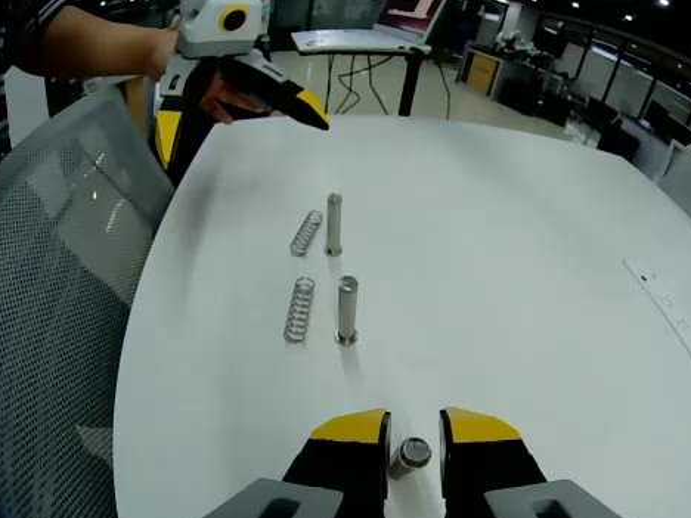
Operator: How far away from the viewer does pixel (x=291, y=104) sit, in millimetres?
Robot: 282 mm.
Operator: closer one? pixel (x=393, y=481) / pixel (x=588, y=108)
Robot: Pixel (x=393, y=481).
Operator: How far does pixel (x=180, y=340) lie from the point of view of this shot, in millimetres?
Robot: 211 mm.
Operator: What's the distance to pixel (x=192, y=323) from the camera position, in millimetres?
Robot: 222 mm.
Operator: Is pixel (x=634, y=422) nearer the camera than pixel (x=138, y=222) is?
Robot: Yes.
